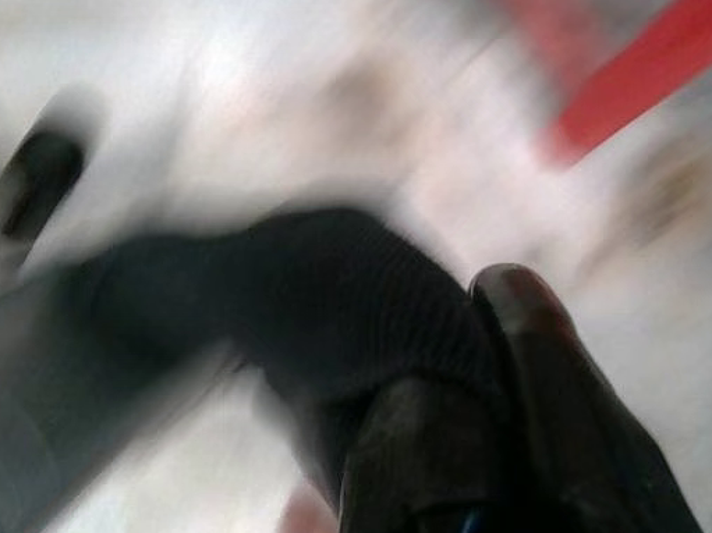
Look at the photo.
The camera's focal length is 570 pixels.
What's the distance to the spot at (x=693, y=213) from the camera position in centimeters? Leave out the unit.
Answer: 82.0
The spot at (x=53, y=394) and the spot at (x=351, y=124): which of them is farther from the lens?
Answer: spot at (x=351, y=124)
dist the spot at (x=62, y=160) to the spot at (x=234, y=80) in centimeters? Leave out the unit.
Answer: 21.3
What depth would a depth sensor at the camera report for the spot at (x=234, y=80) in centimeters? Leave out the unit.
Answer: 67.6
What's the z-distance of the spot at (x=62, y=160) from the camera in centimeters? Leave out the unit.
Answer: 64.1
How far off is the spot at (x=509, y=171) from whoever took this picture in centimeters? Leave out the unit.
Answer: 71.0
